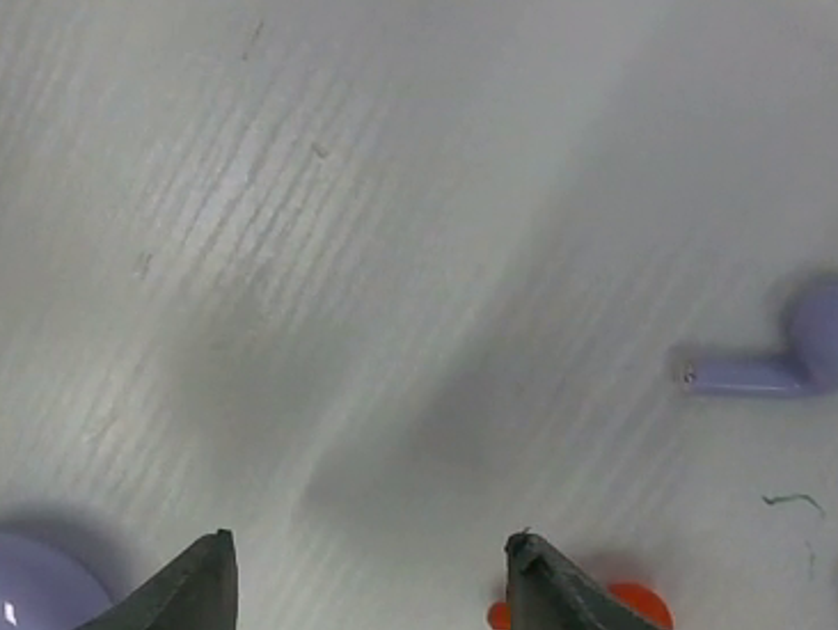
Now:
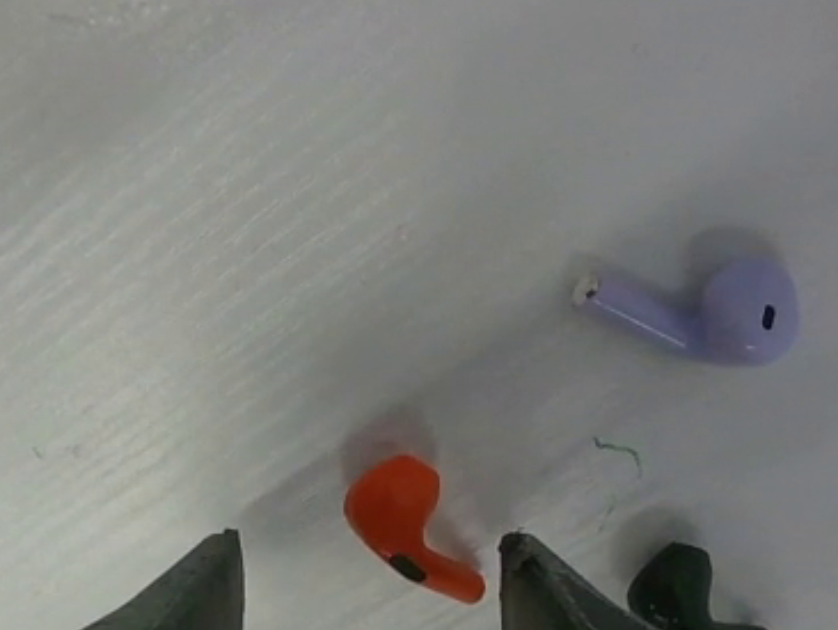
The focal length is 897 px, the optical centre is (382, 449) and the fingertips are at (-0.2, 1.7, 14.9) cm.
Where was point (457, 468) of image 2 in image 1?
[659, 570]
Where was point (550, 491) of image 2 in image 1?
[748, 557]
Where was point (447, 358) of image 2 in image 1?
[601, 478]
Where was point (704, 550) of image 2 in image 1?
out of view
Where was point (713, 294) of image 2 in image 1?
[798, 334]
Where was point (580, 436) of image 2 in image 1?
[749, 500]
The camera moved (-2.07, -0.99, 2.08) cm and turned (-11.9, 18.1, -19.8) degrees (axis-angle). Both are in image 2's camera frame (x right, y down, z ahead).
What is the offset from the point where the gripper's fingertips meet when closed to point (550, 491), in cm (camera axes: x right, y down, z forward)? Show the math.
Same point in image 1: (748, 557)
Lens distortion: small
With the camera's turn undone = (748, 557) rotated by (11.9, -18.1, 19.8) degrees = (426, 433)
Disparity in x = 426 − 550 = -124 px
Pixels from centre = 426 − 382 = 44 px
Depth = (focal length × move right − pixels from centre × move ahead) / disparity = (897 × (-2.07) − 44 × 2.08) / (-124) = (-1856.79 − 91.52) / (-124) = -1948.31 / (-124) = 15.7 cm
Right of the camera = (x − centre x) × depth / focal length = (550 − 382) × 15.7 / 897 = 2.9 cm
Down from the camera = (y − centre y) × depth / focal length = (491 − 449) × 15.7 / 897 = 0.7 cm
From the fingertips = (right, down, depth) − fingertips = (2.9, 0.7, 15.7) − (-0.2, 1.7, 14.9) = (3.1, -1.0, 0.8) cm
Would the fingertips close on that exact spot? maybe
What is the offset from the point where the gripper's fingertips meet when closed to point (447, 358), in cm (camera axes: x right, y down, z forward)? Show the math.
Same point in image 1: (601, 478)
Lens distortion: small
With the camera's turn undone = (601, 478) rotated by (11.9, -18.1, 19.8) degrees = (328, 317)
Disparity in x = 328 − 447 = -119 px
Pixels from centre = 328 − 382 = -54 px
Depth = (focal length × move right − pixels from centre × move ahead) / disparity = (897 × (-2.07) − (-54) × 2.08) / (-119) = (-1856.79 − (-112.32)) / (-119) = -1744.47 / (-119) = 14.7 cm
Right of the camera = (x − centre x) × depth / focal length = (447 − 382) × 14.7 / 897 = 1.1 cm
Down from the camera = (y − centre y) × depth / focal length = (358 − 449) × 14.7 / 897 = -1.5 cm
From the fingertips = (right, down, depth) − fingertips = (1.1, -1.5, 14.7) − (-0.2, 1.7, 14.9) = (1.3, -3.2, -0.2) cm
Would the fingertips close on that exact spot? no
